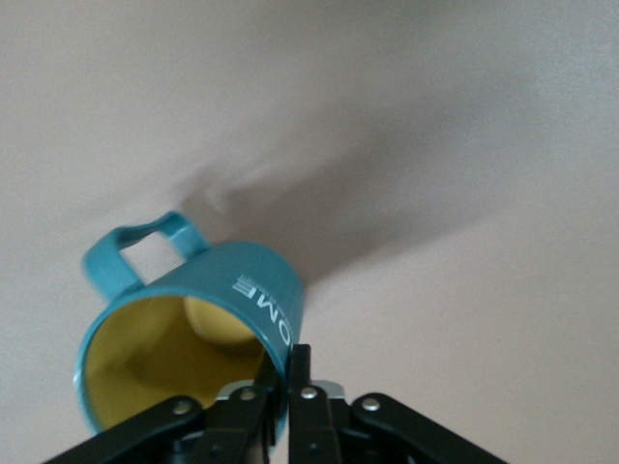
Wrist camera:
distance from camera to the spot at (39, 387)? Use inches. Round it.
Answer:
10 inches.
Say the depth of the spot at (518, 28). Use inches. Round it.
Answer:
8 inches.
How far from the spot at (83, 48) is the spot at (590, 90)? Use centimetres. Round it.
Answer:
29 centimetres.
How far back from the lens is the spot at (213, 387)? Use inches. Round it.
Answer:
8 inches.
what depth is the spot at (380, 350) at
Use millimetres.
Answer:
253 millimetres.
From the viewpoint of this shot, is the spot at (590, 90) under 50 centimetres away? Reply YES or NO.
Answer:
YES.
